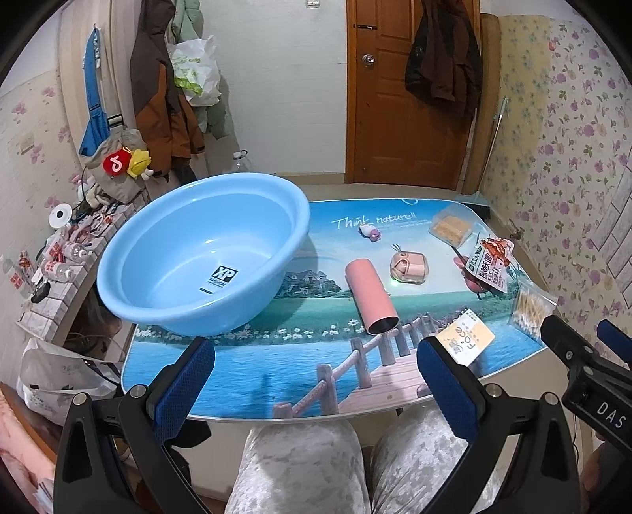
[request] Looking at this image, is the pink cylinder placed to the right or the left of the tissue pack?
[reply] Left.
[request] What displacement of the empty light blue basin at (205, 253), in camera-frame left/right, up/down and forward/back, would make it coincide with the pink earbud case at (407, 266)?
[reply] Right by 283 millimetres, down by 20 millimetres and back by 64 millimetres.
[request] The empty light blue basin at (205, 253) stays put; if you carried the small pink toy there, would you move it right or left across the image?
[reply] Left.
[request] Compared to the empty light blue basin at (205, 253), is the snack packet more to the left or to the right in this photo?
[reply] Right.
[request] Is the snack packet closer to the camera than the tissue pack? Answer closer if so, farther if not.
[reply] Farther.
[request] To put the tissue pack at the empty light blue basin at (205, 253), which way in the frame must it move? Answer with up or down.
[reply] Up.
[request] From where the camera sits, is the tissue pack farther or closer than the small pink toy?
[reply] Closer.
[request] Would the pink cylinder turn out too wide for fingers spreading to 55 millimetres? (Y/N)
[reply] N.
